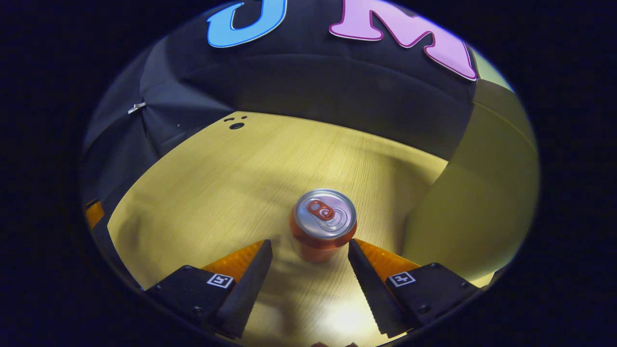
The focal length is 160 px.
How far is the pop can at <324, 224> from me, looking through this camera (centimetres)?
The camera is 11.5 cm from the pop can at <324, 224>.
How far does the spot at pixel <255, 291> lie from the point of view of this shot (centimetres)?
Approximately 7.7 cm.
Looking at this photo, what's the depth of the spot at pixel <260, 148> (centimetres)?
It's about 37.6 cm away.
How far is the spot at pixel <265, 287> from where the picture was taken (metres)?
Depth: 0.148 m.
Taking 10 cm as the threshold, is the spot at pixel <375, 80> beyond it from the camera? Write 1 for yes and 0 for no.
1
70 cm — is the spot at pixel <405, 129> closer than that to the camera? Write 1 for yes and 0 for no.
1
